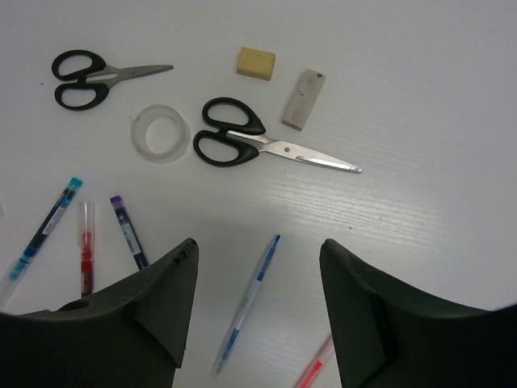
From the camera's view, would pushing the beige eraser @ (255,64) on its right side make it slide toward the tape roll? Yes
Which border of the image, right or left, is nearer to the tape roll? Left
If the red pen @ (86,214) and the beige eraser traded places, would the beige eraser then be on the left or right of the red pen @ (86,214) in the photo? Left
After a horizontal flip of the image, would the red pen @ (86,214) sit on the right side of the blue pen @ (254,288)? Yes
